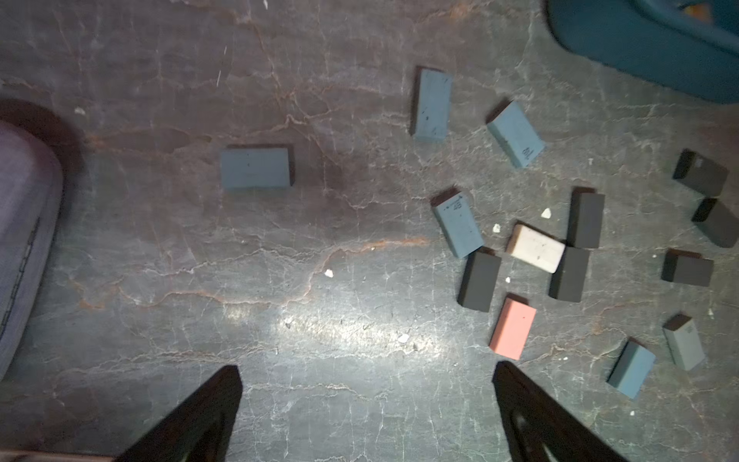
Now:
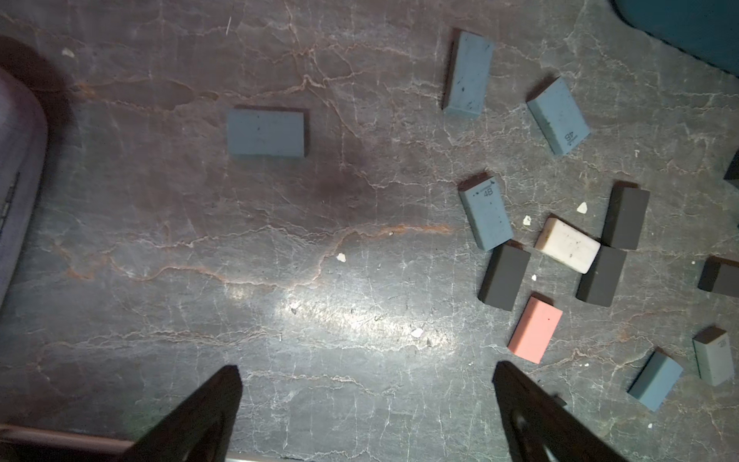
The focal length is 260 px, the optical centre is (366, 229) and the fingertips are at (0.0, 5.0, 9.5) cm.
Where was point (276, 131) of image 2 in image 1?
[264, 165]
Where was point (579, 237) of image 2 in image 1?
[544, 240]
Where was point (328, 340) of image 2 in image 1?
[321, 351]
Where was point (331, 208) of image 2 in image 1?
[317, 229]
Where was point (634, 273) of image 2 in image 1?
[601, 269]
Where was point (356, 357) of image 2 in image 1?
[348, 365]
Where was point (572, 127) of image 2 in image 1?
[528, 143]
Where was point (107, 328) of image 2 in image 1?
[116, 353]
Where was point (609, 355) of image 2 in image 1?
[585, 348]
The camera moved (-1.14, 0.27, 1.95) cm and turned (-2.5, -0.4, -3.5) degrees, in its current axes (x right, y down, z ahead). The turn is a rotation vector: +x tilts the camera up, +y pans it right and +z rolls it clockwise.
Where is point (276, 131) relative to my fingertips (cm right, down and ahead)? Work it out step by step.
In image 1: (264, 165)
Lens distortion: small, but non-square pixels can throw off triangulation
Depth ≈ 15.6 cm
Right of the camera ≈ -5.4 cm
Down from the camera ≈ -5.5 cm
From the fingertips = (right, down, depth) - fingertips = (-5.4, -5.5, 15.6) - (0.0, 5.0, 9.5) = (-5.4, -10.5, 6.1) cm
Would the fingertips close on that exact spot? no
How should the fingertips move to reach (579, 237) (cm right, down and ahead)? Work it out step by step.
In image 1: (544, 240)
Lens distortion: small
With the camera's turn undone = (544, 240) rotated by (2.5, 0.4, 3.5) degrees = (546, 240)
Disparity in x = 546 - 579 = -33 px
Pixels from centre = 546 - 366 = 180 px
Depth = (focal length · move right - pixels from centre · move ahead) / disparity = (260 · (-1.14) - 180 · 1.95) / (-33) = (-296.4 - 351) / (-33) = -647.4 / (-33) = 19.6 cm
Right of the camera = (x - centre x) · depth / focal length = (579 - 366) · 19.6 / 260 = 16.1 cm
Down from the camera = (y - centre y) · depth / focal length = (237 - 229) · 19.6 / 260 = 0.6 cm
From the fingertips = (right, down, depth) - fingertips = (16.1, 0.6, 19.6) - (0.0, 5.0, 9.5) = (16.1, -4.4, 10.1) cm
Would the fingertips close on that exact spot? no
